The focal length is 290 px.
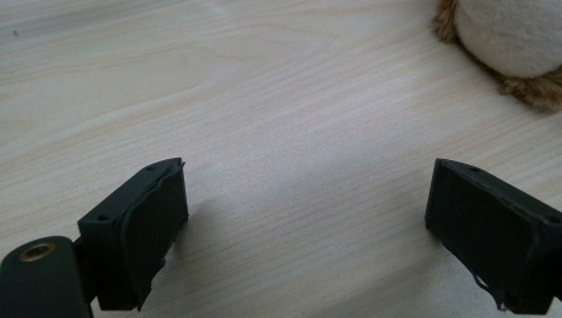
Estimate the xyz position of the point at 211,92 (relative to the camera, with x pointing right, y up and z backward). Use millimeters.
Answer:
(-31, 30, -130)

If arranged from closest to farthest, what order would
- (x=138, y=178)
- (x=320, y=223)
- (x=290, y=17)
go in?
(x=138, y=178)
(x=320, y=223)
(x=290, y=17)

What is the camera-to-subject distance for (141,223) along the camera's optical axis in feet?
0.21

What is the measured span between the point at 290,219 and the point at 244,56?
0.276 ft

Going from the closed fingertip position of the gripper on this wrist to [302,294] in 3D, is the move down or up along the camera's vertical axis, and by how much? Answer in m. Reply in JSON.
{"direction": "down", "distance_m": 0.035}

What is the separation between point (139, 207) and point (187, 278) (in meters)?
0.04

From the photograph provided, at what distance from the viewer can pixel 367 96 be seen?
127 mm

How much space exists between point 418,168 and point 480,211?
0.135 feet

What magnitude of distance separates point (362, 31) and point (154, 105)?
4.26 inches

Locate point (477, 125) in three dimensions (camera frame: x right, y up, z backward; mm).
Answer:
(81, 14, -118)

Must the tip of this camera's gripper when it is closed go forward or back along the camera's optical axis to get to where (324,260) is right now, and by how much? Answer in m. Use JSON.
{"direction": "back", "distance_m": 0.019}

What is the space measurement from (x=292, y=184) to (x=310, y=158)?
0.53 inches

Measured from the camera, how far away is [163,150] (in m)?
0.12

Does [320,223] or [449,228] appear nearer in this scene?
[449,228]

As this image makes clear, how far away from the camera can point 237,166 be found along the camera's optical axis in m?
0.11

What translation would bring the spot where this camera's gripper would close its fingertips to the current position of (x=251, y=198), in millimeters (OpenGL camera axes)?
(-20, -7, 8)

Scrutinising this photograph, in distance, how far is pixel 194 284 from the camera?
0.302ft

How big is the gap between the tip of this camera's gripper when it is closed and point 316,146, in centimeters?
1.3

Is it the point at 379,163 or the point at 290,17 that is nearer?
the point at 379,163

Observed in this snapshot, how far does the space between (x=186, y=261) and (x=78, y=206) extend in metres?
0.05

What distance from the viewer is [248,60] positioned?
5.47 inches

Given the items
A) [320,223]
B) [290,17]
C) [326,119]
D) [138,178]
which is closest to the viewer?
[138,178]

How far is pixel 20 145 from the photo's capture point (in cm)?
11.9

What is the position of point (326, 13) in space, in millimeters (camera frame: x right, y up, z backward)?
(25, 78, -154)

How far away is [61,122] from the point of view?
12.4cm

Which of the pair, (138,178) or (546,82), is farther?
(546,82)

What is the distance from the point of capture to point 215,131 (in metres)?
0.12
